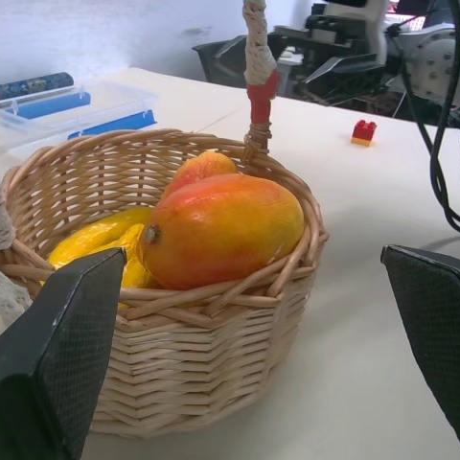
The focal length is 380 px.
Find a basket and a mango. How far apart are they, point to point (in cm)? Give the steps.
Basket: pixel (197, 354), depth: about 16.2 cm
Mango: pixel (221, 227), depth: about 17.0 cm
Offset in the image plane: about 5.5 cm
Depth offset = 17.0 - 16.2 = 0.8 cm
Total distance = sqrt(offset in the image plane^2 + depth offset^2) = sqrt(5.5^2 + 0.8^2) = 5.6 cm
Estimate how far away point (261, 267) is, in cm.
17.3
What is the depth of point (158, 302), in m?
0.147
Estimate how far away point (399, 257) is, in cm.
9.5
